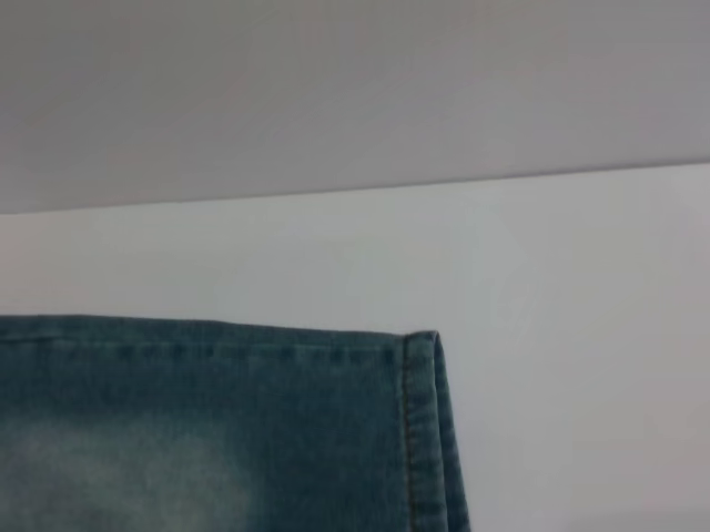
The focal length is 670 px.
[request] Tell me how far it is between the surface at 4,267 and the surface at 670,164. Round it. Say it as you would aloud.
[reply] Eighteen inches.
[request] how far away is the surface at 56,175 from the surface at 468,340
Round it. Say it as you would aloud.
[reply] Twelve inches.
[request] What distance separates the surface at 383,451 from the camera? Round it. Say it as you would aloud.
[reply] Thirteen inches.
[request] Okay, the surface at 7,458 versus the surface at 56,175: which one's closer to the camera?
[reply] The surface at 7,458.
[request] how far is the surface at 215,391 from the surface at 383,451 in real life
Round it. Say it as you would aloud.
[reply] Four inches.
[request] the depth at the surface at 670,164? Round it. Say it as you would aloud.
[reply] Eighteen inches.
